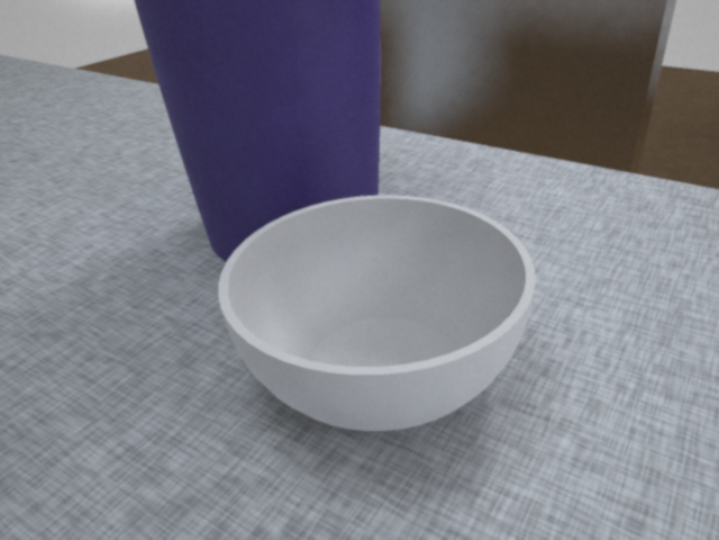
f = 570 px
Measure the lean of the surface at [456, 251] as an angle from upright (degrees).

15

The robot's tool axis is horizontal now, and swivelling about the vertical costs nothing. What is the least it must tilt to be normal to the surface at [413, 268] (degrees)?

31

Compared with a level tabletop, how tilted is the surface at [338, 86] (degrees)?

88

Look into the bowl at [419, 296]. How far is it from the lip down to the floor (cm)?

6.0

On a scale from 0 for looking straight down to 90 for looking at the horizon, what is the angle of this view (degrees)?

56

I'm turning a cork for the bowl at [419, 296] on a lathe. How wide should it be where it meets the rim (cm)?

13.0

